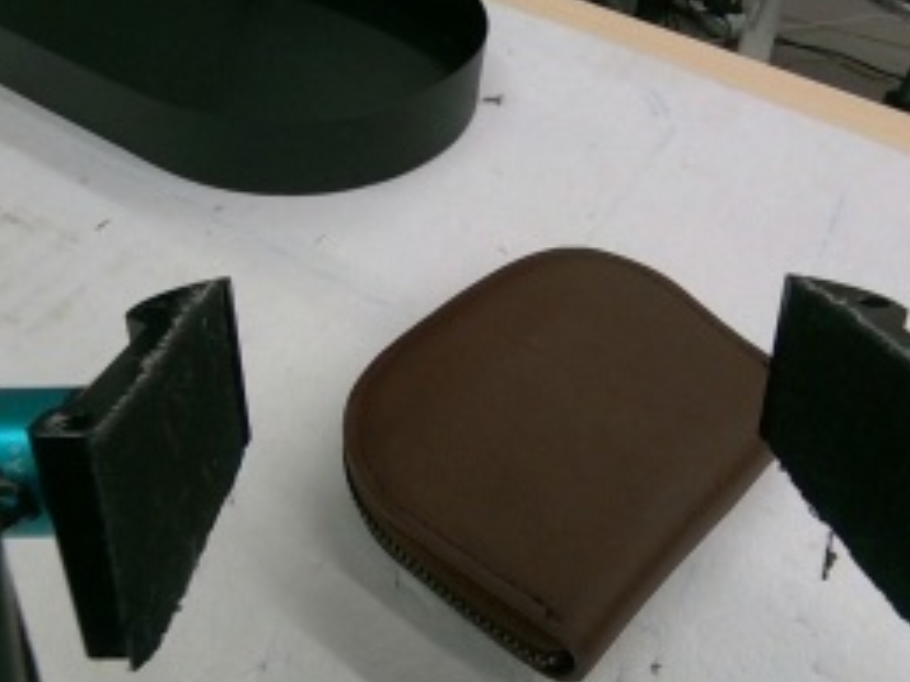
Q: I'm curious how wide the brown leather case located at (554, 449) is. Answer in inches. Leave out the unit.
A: 3.2
